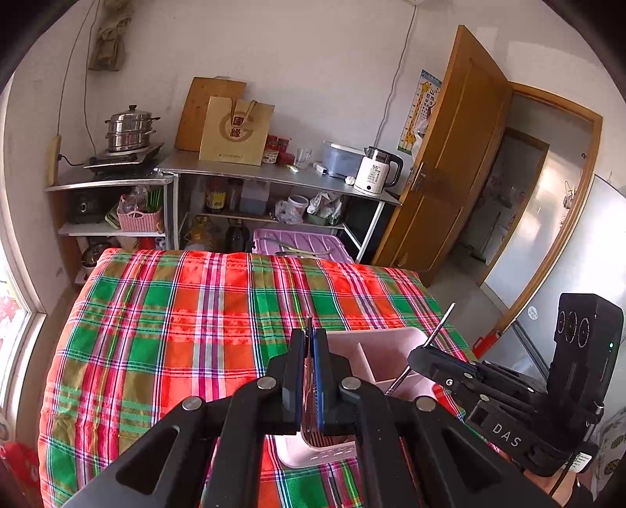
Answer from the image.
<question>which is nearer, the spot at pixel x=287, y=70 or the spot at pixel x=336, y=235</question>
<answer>spot at pixel x=287, y=70</answer>
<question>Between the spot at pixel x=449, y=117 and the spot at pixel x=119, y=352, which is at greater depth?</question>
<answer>spot at pixel x=449, y=117</answer>
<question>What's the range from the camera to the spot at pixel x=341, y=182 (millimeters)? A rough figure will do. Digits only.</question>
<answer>1196</answer>
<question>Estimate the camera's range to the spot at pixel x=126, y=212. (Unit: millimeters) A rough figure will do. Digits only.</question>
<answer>816</answer>
